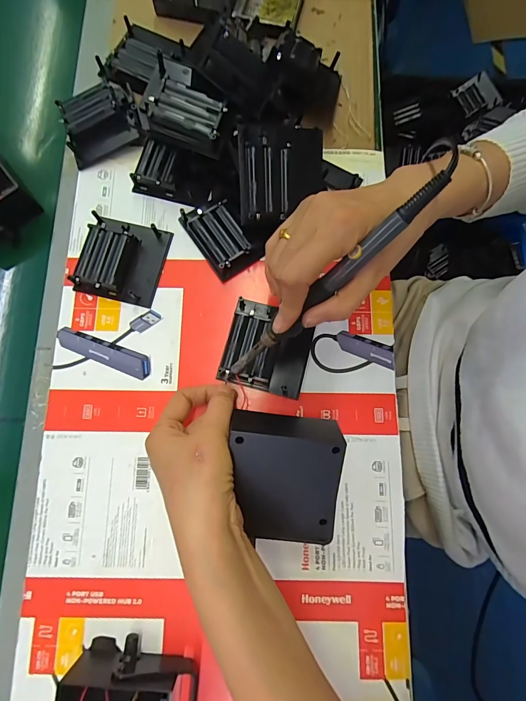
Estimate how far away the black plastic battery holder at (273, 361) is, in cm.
32.6
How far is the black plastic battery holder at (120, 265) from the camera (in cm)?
34.3
